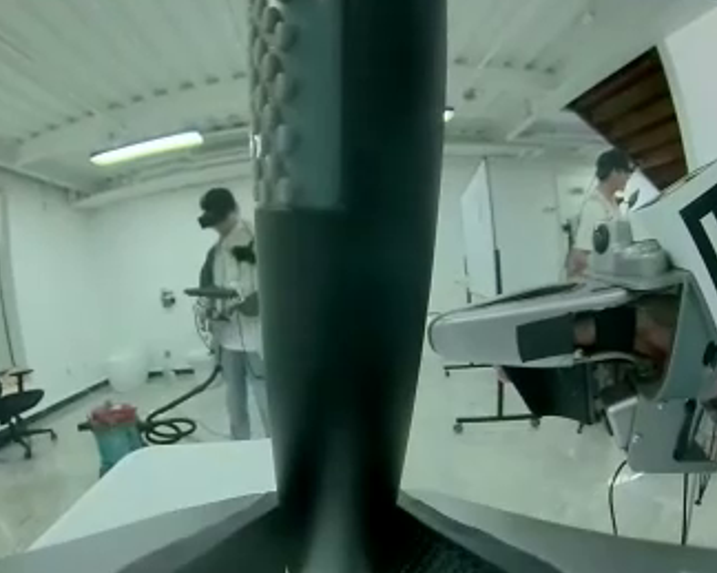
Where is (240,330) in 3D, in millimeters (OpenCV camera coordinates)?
(-620, 228, 1666)

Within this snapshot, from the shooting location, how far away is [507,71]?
2.876 metres

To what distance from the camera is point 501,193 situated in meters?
4.562

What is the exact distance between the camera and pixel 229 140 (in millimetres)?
3519

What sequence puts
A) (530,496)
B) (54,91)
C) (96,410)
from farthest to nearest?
1. (54,91)
2. (96,410)
3. (530,496)

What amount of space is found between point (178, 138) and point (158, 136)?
0.696ft

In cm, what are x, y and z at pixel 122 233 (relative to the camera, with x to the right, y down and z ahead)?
(-330.1, -82.7, 405.8)

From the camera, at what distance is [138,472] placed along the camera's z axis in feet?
2.857

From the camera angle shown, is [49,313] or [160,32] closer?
[160,32]

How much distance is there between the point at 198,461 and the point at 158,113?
3.039 m

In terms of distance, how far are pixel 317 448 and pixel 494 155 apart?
5079 millimetres

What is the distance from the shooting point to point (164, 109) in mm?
2604

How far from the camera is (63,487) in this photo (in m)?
1.460

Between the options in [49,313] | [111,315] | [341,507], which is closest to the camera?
[341,507]

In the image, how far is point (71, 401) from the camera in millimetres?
3124

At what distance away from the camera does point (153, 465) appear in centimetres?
92.2

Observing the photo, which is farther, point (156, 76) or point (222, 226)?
point (156, 76)

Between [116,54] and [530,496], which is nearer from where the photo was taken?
[530,496]

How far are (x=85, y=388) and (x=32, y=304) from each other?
1.341 metres

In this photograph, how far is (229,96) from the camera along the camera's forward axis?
2.657 meters

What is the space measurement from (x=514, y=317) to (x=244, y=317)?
5.387ft

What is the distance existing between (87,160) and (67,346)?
2.376 m

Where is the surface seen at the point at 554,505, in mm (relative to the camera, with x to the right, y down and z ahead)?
(949, 996, 1273)
